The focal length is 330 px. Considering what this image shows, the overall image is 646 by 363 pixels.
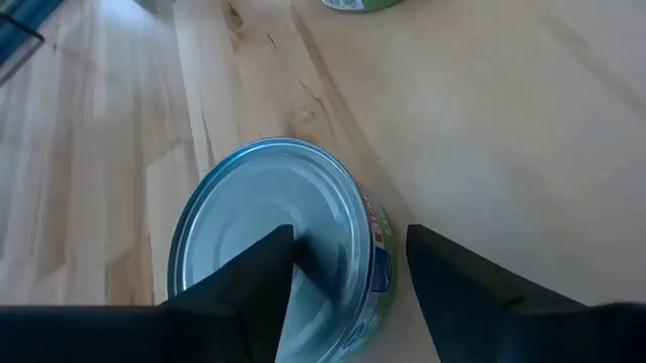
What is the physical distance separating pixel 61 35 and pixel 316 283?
0.44 metres

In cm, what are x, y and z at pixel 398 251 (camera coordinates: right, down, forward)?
(2.8, 2.6, 12.4)

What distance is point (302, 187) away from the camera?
0.11 m

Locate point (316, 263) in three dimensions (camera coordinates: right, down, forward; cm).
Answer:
(-0.3, 2.4, 10.0)

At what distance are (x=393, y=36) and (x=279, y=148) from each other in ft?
0.28

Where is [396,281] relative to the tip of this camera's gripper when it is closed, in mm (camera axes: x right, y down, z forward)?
(16, 16, 9)

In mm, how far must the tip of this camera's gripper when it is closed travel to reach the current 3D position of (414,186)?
37

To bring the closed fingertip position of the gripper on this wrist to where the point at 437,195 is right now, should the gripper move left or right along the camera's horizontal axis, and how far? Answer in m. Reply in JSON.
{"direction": "right", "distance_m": 0.033}

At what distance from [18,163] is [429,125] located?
38.6 cm

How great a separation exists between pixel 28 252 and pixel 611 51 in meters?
0.38

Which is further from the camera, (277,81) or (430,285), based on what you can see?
(277,81)

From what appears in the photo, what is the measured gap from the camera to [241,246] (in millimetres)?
112

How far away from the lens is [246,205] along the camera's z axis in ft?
0.38

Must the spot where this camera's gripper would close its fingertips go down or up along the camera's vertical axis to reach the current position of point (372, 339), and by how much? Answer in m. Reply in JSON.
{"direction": "down", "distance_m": 0.038}

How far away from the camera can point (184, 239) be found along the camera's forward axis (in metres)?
0.12

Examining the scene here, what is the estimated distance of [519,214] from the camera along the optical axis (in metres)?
0.11

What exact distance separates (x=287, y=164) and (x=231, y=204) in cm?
2.6

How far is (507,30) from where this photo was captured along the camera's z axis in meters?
0.13

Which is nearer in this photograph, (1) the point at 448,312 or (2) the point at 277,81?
(1) the point at 448,312

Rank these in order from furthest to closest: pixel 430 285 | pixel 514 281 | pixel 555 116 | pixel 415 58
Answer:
1. pixel 415 58
2. pixel 555 116
3. pixel 430 285
4. pixel 514 281

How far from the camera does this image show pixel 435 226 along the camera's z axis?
0.12 metres

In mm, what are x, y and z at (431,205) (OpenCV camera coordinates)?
(40, 8, 124)

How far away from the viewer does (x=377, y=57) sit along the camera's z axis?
15.6 centimetres

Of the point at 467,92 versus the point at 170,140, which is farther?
the point at 170,140

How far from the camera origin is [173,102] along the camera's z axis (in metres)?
0.22

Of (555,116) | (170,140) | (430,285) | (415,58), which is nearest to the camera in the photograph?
(430,285)

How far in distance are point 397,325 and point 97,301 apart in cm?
18.6
